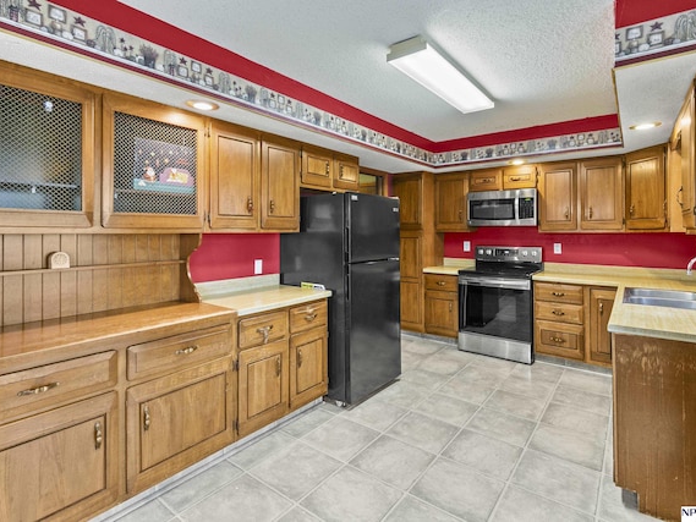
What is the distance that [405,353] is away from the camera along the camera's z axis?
4452mm

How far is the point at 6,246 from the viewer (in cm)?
197

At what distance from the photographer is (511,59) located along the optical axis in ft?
7.96

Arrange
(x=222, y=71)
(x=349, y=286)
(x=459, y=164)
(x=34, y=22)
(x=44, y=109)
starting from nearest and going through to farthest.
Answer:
(x=34, y=22), (x=44, y=109), (x=222, y=71), (x=349, y=286), (x=459, y=164)

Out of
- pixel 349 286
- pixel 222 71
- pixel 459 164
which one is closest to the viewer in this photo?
pixel 222 71

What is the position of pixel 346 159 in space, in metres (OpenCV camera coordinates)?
(-0.01, -0.98, 3.67)

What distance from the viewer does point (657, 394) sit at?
6.21ft

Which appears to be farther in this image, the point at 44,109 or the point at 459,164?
the point at 459,164

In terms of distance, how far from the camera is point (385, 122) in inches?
146

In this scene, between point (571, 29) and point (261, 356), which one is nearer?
point (571, 29)

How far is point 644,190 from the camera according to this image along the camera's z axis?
3.67 meters

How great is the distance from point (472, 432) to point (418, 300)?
2.35 meters

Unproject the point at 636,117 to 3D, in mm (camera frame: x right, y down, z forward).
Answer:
(1966, -975, 2587)

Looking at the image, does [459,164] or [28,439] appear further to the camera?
[459,164]

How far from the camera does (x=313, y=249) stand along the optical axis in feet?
10.6

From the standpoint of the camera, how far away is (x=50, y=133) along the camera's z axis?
1874 millimetres

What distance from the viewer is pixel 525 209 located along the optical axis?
168 inches

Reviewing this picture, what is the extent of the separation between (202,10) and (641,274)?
459 cm

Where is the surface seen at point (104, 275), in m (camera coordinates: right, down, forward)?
(-1.49, 0.09, 2.32)

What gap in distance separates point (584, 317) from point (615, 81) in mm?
2570

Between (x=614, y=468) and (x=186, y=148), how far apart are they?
9.99ft

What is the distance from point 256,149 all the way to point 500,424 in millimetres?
2725

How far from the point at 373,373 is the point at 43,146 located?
2721 mm
